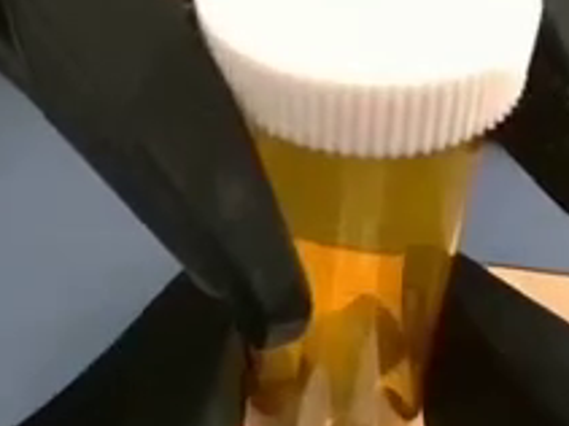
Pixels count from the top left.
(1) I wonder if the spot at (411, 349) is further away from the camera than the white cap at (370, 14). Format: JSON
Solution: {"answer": true}
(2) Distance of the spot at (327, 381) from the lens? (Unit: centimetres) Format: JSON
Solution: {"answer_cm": 8.5}
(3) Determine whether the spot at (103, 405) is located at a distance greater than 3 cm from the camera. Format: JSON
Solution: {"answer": true}
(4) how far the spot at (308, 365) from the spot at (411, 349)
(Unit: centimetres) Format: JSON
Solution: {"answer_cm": 1.0}
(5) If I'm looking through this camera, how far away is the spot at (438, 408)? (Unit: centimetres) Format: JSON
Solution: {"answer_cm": 9.5}
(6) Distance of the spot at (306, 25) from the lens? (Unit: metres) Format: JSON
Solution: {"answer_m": 0.060}
